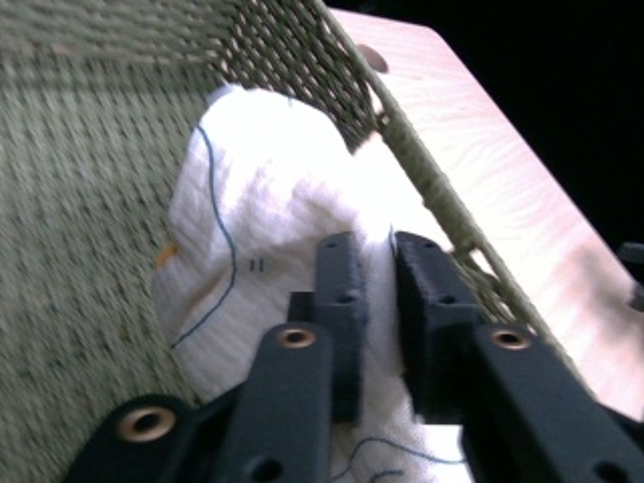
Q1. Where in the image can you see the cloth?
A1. (252, 190)

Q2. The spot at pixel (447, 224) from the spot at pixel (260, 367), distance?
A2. Roughly 18.0cm in a straight line.

